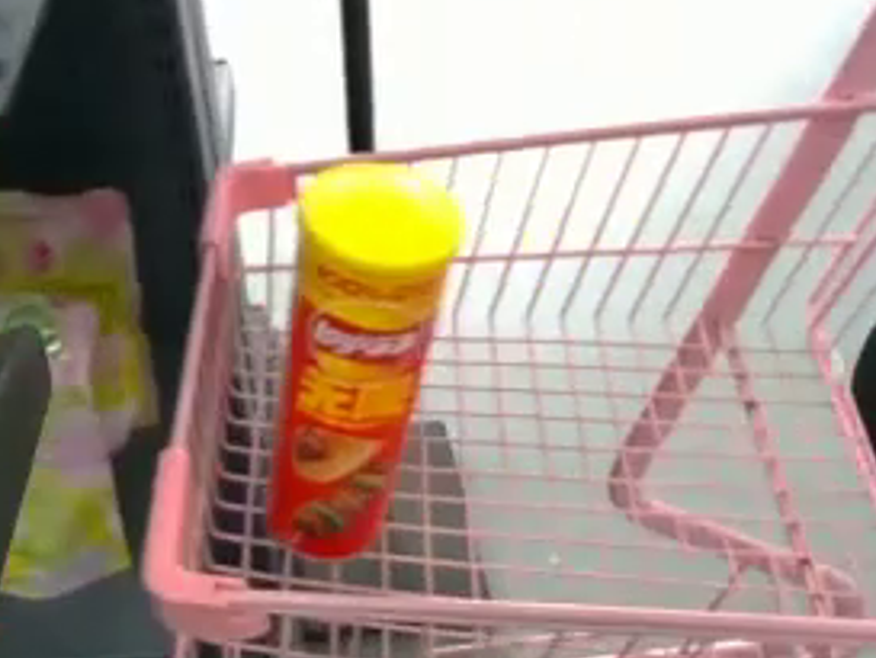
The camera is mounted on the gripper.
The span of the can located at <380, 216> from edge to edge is 5.9 centimetres.
